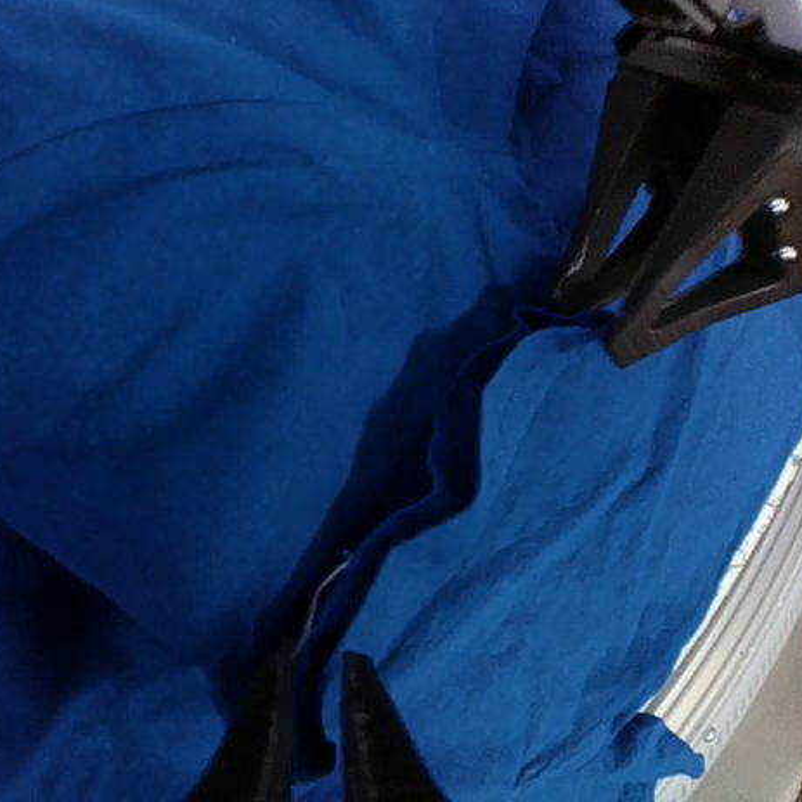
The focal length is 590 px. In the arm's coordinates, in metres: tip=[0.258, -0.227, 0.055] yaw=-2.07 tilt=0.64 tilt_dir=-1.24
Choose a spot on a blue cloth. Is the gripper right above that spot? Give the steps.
Blue cloth: pixel (144, 257)
Where the gripper would land: (231, 597)
Offset right in the picture ≈ -0.020 m
Offset up in the picture ≈ 0.080 m
Picture right, in the arm's axes = (cos(yaw), sin(yaw)) = (cos(-2.07), sin(-2.07)) = (-0.479, -0.878)
Picture up, in the arm's axes = (-sin(yaw), cos(yaw)) = (0.878, -0.479)
Move = offset right * picture right + offset up * picture up = -0.020 * (-0.479, -0.878) + 0.080 * (0.878, -0.479) = (0.080, -0.021) m
Target = tip + move = (0.258, -0.227) + (0.080, -0.021) = (0.338, -0.248) m
Length of the move = sqrt(0.080^2 + (-0.021)^2) = 0.083 m
Lined up (within 0.02 m)? 0.083 >= 0.02, so no
